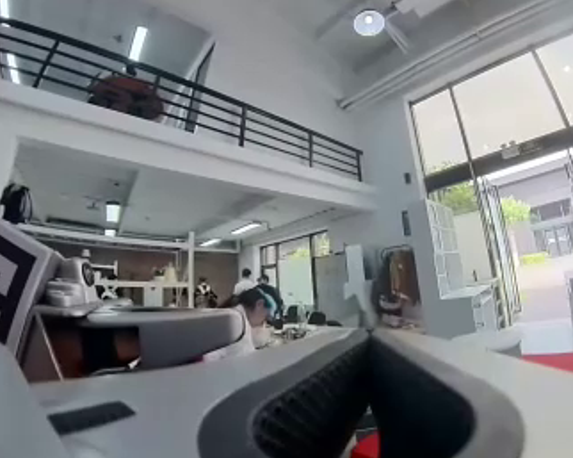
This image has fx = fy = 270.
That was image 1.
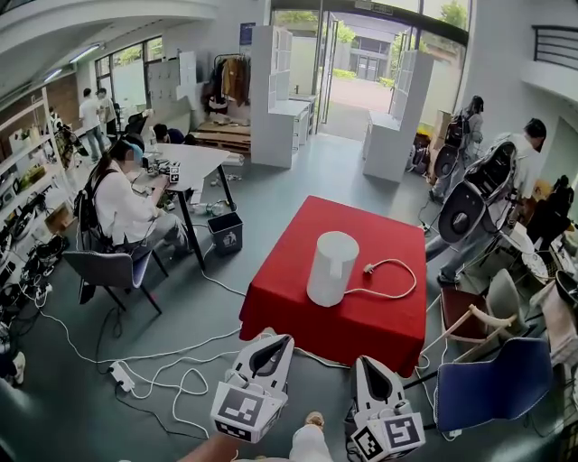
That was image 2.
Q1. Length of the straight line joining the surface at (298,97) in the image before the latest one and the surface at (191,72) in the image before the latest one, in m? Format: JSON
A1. {"estimate_m": 1.80}

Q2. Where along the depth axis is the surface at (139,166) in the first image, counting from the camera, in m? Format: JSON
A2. {"estimate_m": 2.52}

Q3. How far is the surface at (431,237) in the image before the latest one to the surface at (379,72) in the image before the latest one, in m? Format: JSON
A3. {"estimate_m": 3.11}

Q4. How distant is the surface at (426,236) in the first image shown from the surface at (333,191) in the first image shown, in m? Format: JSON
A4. {"estimate_m": 1.56}

